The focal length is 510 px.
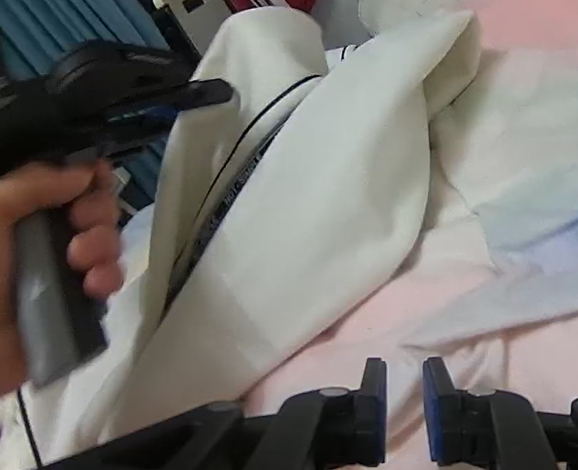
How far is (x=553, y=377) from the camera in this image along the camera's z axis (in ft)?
0.60

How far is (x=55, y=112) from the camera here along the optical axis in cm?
22.5

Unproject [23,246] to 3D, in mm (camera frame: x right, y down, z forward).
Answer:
(-124, 4, 213)

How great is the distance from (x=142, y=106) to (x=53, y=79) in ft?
0.18

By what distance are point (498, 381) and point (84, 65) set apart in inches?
9.41

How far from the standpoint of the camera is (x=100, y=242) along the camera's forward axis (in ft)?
0.76

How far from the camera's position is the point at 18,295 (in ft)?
0.69

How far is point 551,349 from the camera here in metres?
0.20

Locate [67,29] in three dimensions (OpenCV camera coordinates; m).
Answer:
(-0.994, -0.867, 1.925)

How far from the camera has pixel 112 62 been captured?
229 mm

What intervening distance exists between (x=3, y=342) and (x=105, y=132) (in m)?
0.12

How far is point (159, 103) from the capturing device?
0.900ft

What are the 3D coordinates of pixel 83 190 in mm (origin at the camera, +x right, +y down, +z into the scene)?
(-101, -22, 232)

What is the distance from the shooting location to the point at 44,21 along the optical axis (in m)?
1.91

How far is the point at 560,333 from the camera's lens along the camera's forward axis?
0.20 m
